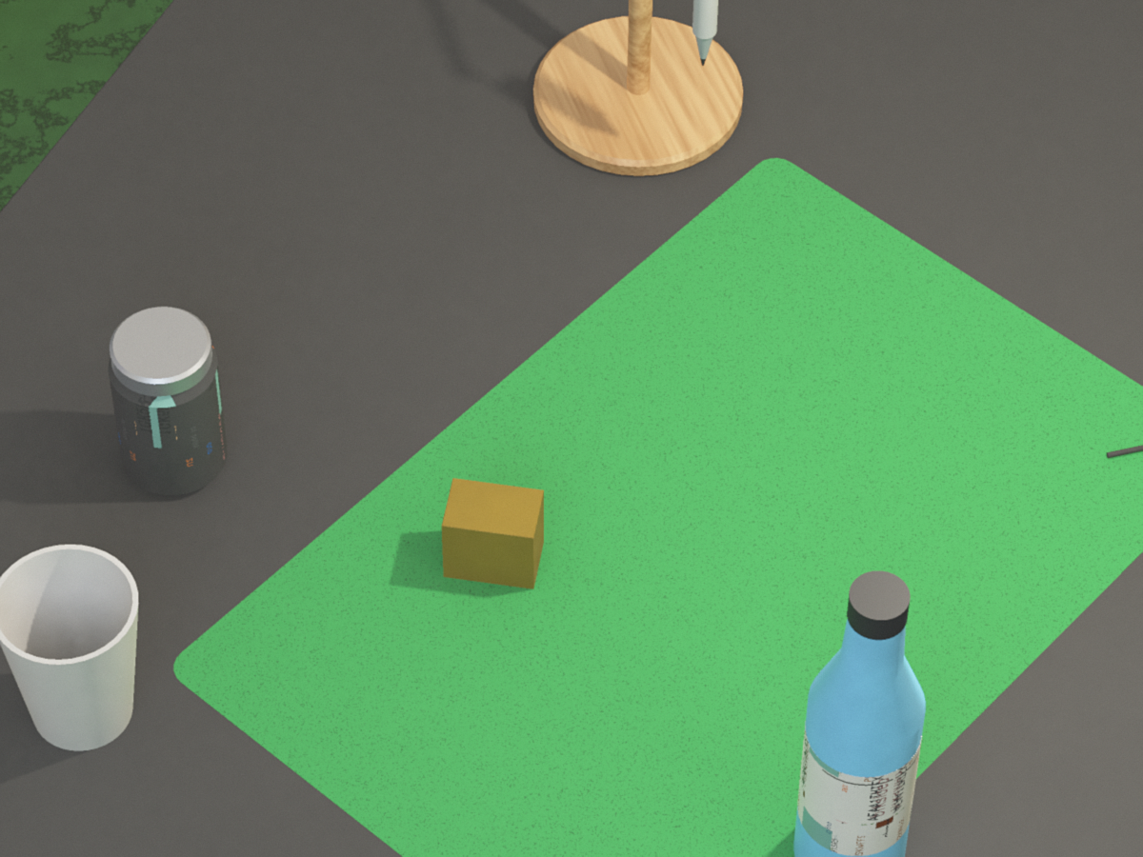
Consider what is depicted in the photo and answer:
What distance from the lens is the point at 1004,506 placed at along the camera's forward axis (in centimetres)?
210.4

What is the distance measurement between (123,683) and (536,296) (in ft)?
1.292

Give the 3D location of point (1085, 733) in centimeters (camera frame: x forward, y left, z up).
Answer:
(200.5, -28.4, -16.9)

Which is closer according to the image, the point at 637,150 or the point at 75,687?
the point at 75,687

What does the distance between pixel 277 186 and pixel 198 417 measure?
0.826 feet

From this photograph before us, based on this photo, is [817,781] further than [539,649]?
No

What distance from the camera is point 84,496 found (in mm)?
2106

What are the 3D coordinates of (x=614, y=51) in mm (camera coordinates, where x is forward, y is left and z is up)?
(2315, -28, 240)

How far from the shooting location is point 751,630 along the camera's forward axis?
204.8 cm

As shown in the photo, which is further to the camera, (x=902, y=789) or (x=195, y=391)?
(x=195, y=391)

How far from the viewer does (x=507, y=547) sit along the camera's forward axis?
2038 millimetres

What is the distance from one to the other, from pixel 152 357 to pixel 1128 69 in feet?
2.253

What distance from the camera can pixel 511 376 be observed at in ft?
7.099

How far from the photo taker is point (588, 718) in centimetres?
201.0

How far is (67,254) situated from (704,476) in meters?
0.423

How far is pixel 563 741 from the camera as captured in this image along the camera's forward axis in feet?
6.563

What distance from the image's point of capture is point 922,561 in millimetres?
2079
